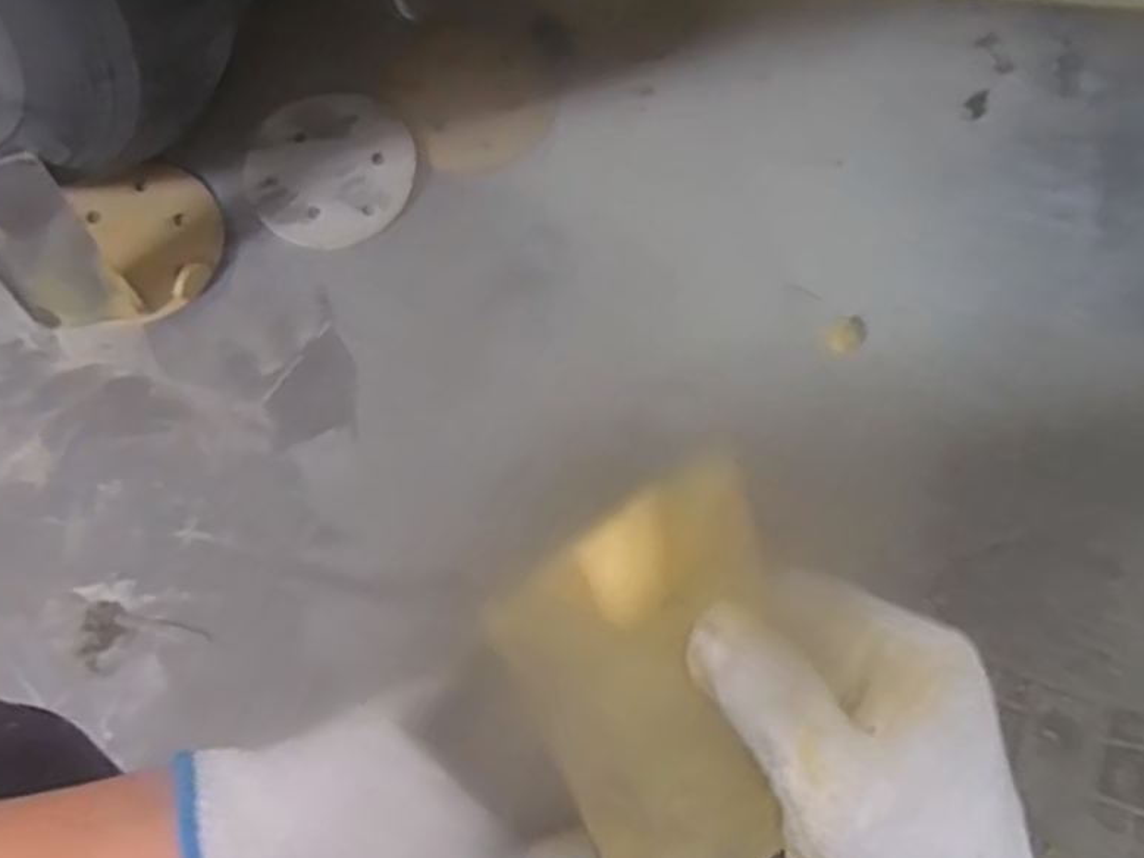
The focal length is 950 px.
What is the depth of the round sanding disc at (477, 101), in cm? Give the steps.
Opposite edges: (382, 91), (553, 91)
Real size ≈ 12.5 cm
Size in pixels = 553 - 382 = 171 px
Distance from the camera = focal length * real size / size in pixels = 950 * 12.5 / 171 = 69.4 cm
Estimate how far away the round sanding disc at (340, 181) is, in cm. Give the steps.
Opposite edges: (242, 171), (417, 171)
Real size ≈ 12.4 cm
Size in pixels = 417 - 242 = 175 px
Distance from the camera = focal length * real size / size in pixels = 950 * 12.4 / 175 = 67.3 cm
